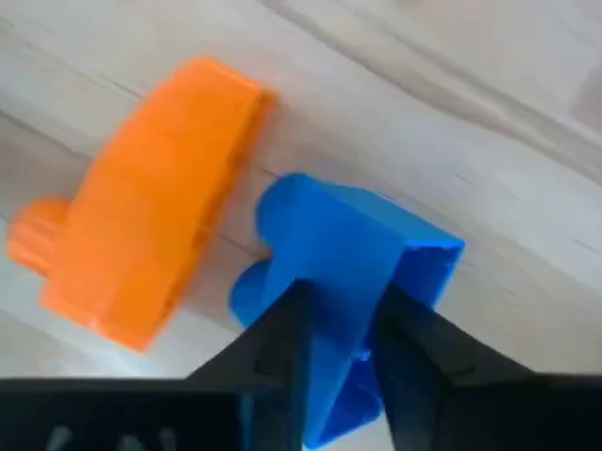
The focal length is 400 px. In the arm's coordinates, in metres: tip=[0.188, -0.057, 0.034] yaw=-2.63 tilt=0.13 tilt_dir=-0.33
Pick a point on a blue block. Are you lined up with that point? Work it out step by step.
Blue block: pixel (360, 256)
Going straight down, the gripper lands at: (339, 296)
Offset right in the image ≈ 0.004 m
Offset up in the image ≈ 0.016 m
Image right, in the arm's axes = (cos(yaw), sin(yaw)) = (cos(-2.63), sin(-2.63)) = (-0.872, -0.490)
Image up, in the arm's axes = (-sin(yaw), cos(yaw)) = (0.490, -0.872)
Move = offset right × image right + offset up × image up = 0.004 × (-0.872, -0.490) + 0.016 × (0.490, -0.872) = (0.004, -0.016) m
Target = tip + move = (0.188, -0.057) + (0.004, -0.016) = (0.192, -0.073) m
Distance to move = √(0.004² + (-0.016)²) = 0.016 m
Lined up (within 0.02 m)? 0.016 < 0.02, so yes
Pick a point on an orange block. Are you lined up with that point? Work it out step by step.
Orange block: pixel (144, 214)
Going straight down, the gripper lands at: (339, 296)
Offset right in the image ≈ -0.056 m
Offset up in the image ≈ 0.020 m
Image right, in the arm's axes = (cos(yaw), sin(yaw)) = (cos(-2.63), sin(-2.63)) = (-0.872, -0.490)
Image up, in the arm's axes = (-sin(yaw), cos(yaw)) = (0.490, -0.872)
Move = offset right × image right + offset up × image up = -0.056 × (-0.872, -0.490) + 0.020 × (0.490, -0.872) = (0.059, 0.010) m
Target = tip + move = (0.188, -0.057) + (0.059, 0.010) = (0.247, -0.047) m
Distance to move = √(0.059² + 0.010²) = 0.060 m
Lined up (within 0.02 m)? 0.060 ≥ 0.02, so no
